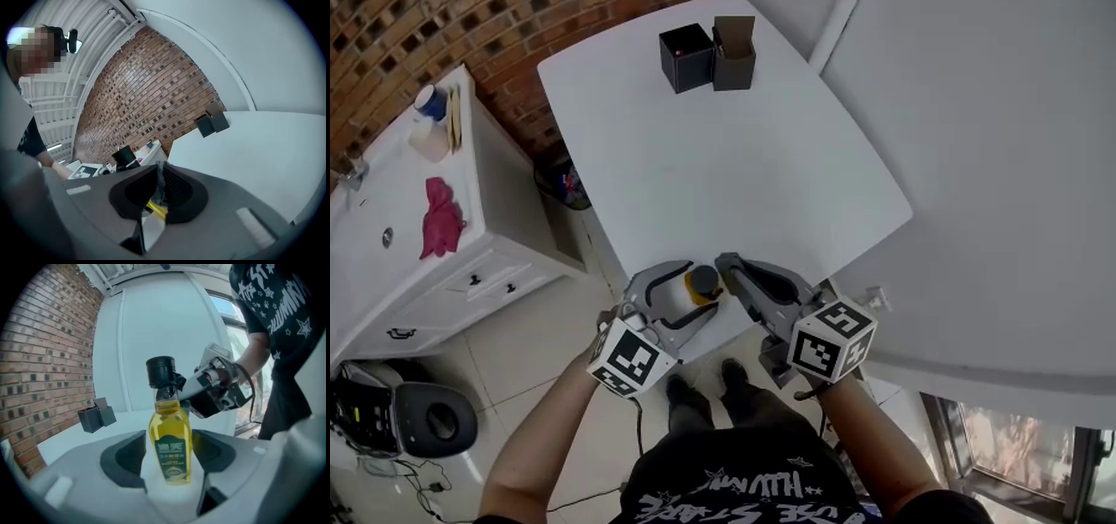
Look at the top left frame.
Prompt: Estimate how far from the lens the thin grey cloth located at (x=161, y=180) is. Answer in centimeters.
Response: Roughly 9.5 cm from the viewpoint.

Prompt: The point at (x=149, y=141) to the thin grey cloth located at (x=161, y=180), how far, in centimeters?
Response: I'd say 82.3 cm.

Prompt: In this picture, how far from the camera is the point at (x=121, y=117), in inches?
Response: 41.2 in, roughly.

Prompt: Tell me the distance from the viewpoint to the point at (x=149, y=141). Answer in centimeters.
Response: I'd estimate 89.9 cm.

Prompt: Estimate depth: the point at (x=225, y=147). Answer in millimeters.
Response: 244 mm.

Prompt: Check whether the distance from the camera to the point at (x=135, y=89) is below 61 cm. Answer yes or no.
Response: no

